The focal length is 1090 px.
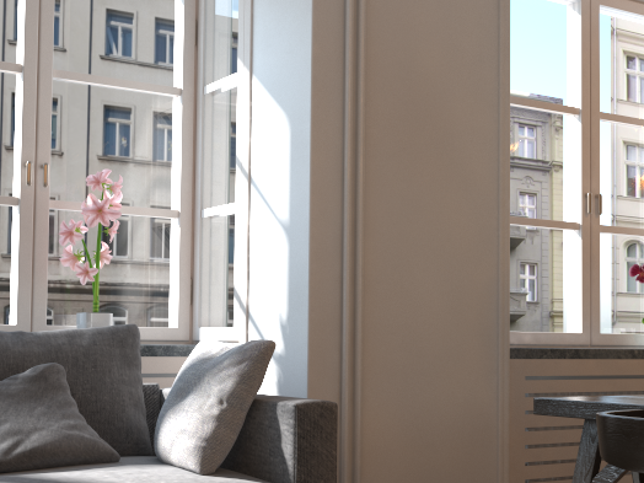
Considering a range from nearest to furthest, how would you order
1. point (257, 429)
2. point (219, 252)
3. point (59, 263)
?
point (257, 429) < point (219, 252) < point (59, 263)

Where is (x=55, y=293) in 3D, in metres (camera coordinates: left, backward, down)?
(12.89, -52.73, 2.52)

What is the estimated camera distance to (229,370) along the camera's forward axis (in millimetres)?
3325

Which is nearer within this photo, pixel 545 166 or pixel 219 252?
pixel 219 252

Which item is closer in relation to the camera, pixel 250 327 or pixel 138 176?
pixel 250 327

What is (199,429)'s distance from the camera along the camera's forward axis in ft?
10.7

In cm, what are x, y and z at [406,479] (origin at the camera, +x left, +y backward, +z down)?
(-32, -404, 89)

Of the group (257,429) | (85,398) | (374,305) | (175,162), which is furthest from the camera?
(175,162)

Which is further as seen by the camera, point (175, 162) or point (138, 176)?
point (138, 176)

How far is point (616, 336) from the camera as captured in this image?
503 centimetres

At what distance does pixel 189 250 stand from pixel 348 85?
1134 millimetres

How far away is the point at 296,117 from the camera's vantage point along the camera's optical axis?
4020 mm

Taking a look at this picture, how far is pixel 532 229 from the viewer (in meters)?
59.0

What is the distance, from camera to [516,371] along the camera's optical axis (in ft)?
14.3

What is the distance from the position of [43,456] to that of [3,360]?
0.51 meters

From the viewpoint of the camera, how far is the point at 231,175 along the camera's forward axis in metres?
48.7

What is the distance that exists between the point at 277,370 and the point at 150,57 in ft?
171

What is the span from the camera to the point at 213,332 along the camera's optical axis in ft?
14.7

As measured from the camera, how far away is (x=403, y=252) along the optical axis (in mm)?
4113

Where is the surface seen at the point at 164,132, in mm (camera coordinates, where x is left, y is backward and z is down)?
(7831, -54266, -5405)

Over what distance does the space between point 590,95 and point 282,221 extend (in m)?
1.81

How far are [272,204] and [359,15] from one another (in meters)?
0.77

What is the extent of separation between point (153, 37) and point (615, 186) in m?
23.6
